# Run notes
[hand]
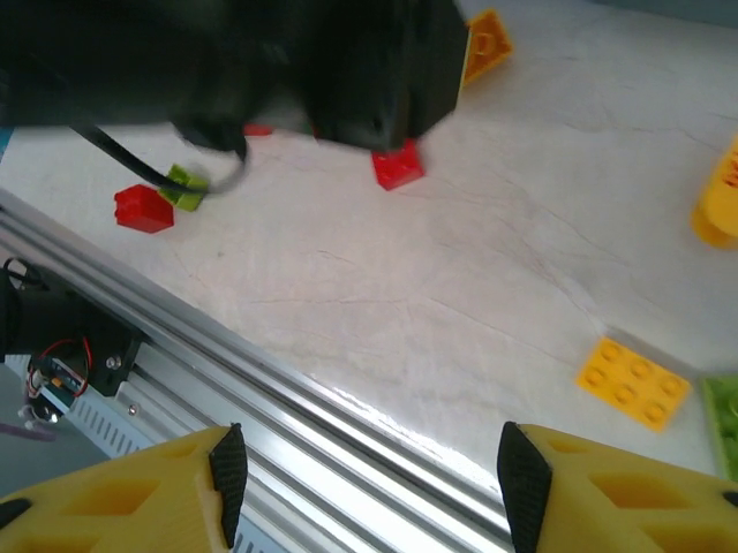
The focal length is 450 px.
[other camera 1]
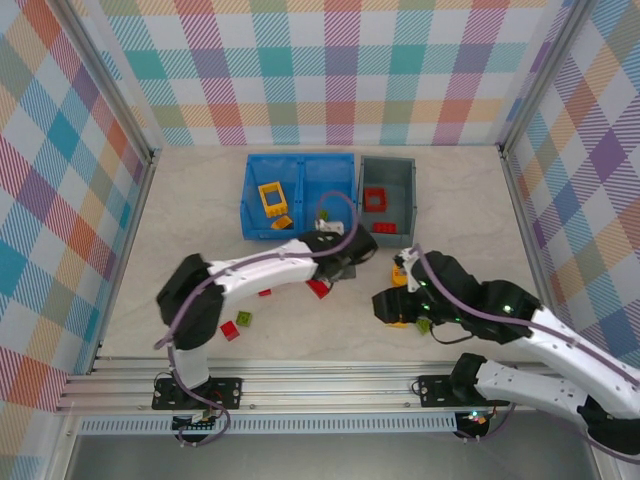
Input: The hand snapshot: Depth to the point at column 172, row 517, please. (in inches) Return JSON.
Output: {"estimate_in": 2.4}
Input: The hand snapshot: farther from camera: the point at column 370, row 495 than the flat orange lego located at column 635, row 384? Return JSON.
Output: {"estimate": true}
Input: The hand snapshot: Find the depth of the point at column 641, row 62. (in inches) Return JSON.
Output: {"estimate_in": 11.1}
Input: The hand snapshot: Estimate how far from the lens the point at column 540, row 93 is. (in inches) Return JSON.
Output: {"estimate_in": 12.0}
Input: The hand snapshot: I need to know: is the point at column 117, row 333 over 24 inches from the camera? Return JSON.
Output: {"estimate": false}
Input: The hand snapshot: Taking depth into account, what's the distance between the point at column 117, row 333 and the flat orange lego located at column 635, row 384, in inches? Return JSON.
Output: {"estimate_in": 16.7}
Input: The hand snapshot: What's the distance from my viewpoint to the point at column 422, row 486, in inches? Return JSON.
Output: {"estimate_in": 11.9}
